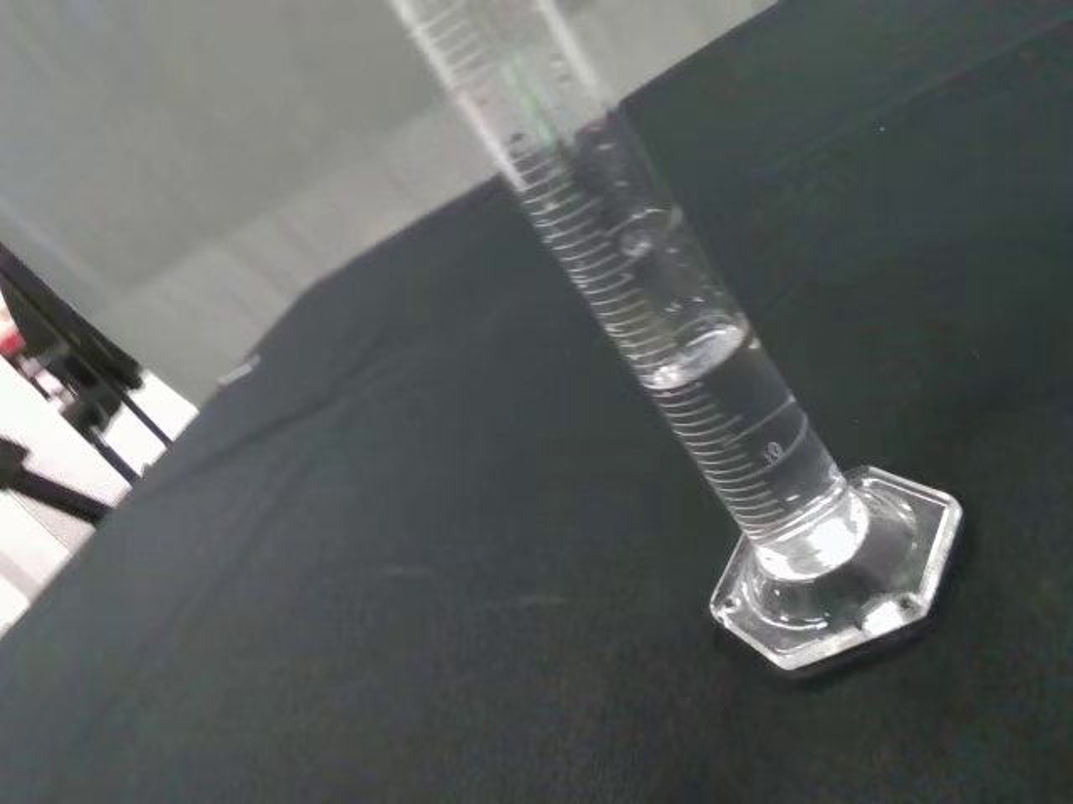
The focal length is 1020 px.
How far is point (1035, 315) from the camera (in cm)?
28.5
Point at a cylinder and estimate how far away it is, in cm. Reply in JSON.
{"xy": [512, 66], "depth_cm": 18.6}
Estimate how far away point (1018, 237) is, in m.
0.321
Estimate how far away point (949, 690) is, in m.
0.206
